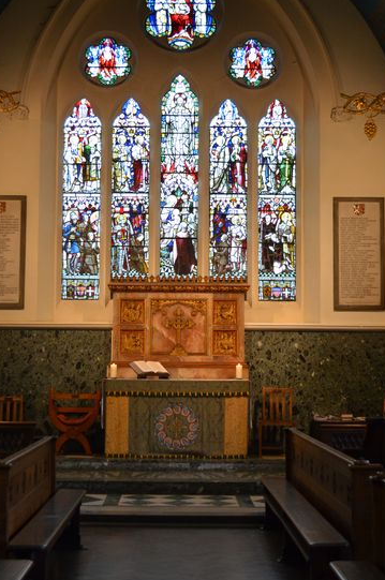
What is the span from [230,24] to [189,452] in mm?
7067

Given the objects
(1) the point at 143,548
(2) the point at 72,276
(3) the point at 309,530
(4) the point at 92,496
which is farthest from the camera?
(2) the point at 72,276

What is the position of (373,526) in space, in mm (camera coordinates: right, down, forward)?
(981, 1283, 5379)

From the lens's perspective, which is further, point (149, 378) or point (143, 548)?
point (149, 378)

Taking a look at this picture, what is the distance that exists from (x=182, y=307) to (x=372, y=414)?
10.9 ft

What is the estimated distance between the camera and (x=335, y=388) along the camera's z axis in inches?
576

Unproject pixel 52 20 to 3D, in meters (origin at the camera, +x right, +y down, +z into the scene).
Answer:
(-2.14, -4.10, 14.94)

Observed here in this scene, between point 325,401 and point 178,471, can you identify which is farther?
point 325,401

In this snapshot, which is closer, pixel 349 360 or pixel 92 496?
pixel 92 496

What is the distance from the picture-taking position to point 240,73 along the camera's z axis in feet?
51.4

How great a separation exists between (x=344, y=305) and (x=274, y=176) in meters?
2.36

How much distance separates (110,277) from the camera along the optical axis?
50.1 feet

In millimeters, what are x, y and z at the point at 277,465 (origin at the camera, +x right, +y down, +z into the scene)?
(1091, 2266, 12769)

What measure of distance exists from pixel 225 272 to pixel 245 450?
3515 mm

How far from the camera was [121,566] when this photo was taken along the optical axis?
292 inches

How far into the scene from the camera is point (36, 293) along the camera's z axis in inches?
581

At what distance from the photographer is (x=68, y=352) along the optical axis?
48.0 feet

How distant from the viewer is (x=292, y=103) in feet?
51.2

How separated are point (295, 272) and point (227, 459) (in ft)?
12.5

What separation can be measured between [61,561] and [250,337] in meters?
7.58

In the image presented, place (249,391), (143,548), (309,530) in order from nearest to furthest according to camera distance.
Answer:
1. (309,530)
2. (143,548)
3. (249,391)

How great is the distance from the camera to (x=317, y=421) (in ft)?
32.9

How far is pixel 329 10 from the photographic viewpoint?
15.2 metres
